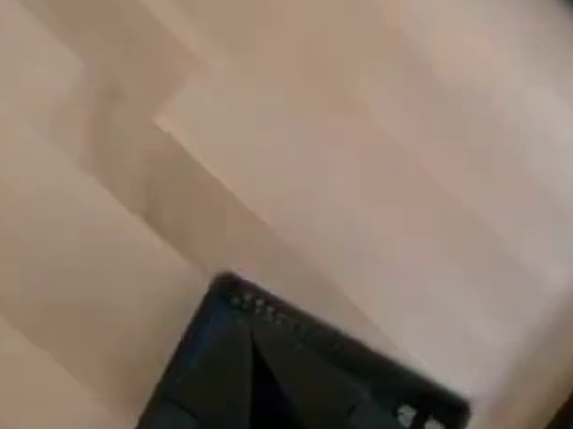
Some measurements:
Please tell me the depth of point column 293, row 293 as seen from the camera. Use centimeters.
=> 35.1
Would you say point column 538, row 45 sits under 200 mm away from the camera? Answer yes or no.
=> No.
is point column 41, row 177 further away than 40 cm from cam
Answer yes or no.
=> No.
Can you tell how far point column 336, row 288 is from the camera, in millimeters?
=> 358
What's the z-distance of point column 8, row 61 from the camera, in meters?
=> 0.317
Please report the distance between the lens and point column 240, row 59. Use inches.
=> 13.9
